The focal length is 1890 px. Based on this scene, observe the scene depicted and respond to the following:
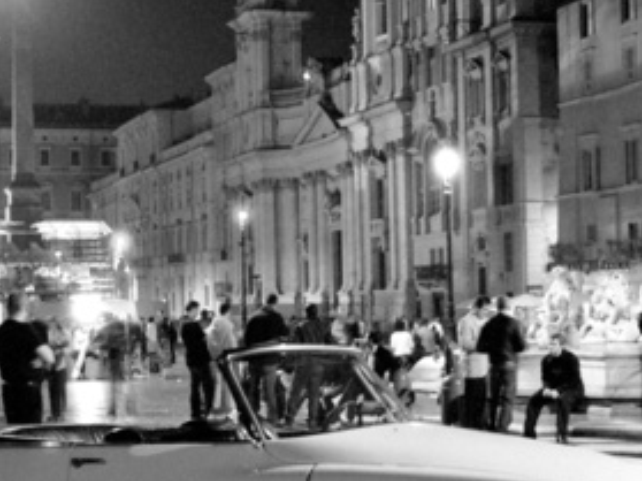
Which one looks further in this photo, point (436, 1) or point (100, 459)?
point (436, 1)

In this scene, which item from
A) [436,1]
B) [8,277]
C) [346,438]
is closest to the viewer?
[346,438]

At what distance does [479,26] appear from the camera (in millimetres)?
71833

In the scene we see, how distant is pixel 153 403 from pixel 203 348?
11612 mm

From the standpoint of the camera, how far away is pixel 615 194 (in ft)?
207

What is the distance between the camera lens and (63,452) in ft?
27.7

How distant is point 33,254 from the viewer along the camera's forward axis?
1447 inches

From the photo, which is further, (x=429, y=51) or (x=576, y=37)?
(x=429, y=51)

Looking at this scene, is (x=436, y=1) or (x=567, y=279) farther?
(x=436, y=1)

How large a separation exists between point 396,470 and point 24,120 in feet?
106

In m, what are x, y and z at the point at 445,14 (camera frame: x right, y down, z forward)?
(4.97, -9.02, 75.23)

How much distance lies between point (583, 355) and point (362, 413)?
21.5 m

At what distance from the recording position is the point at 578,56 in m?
64.9

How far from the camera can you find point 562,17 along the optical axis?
65487mm

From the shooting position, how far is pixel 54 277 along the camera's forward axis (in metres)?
37.5

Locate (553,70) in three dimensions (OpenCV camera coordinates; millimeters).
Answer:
(8499, -6226, 68726)

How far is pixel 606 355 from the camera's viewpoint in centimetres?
2904

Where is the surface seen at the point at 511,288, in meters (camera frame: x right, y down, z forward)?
(6.98, 1.77, 68.92)

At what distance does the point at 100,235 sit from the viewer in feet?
129

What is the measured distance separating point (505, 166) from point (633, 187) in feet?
30.1

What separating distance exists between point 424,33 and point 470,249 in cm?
1041

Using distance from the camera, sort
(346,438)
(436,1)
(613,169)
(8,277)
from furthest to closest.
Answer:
(436,1) → (613,169) → (8,277) → (346,438)

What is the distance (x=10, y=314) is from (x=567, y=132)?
169 ft
